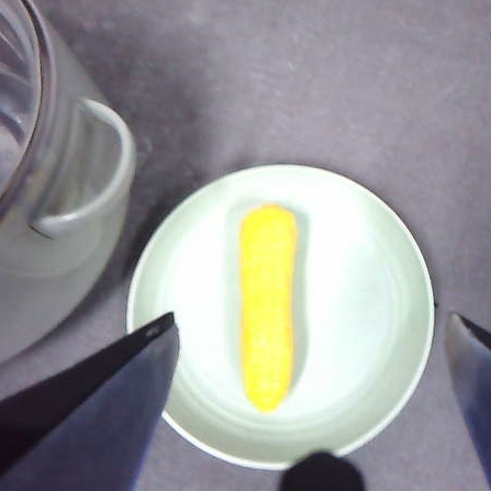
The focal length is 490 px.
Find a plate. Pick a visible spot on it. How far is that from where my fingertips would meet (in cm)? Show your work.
Where the fingertips would meet: at (313, 324), depth ≈ 13.4 cm
Plate: at (377, 298), depth ≈ 35.1 cm
Forward = object depth - fingertip depth = 35.1 - 13.4 = 21.7 cm
Right of the fingertips ≈ 4.5 cm
Down from the fingertips ≈ 2.3 cm
Total distance = sqrt(forward^2 + right^2 + down^2) = sqrt(21.7^2 + 4.5^2 + 2.3^2) = 22.3 cm
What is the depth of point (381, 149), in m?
0.394
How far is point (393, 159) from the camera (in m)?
0.392
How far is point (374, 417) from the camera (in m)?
0.313
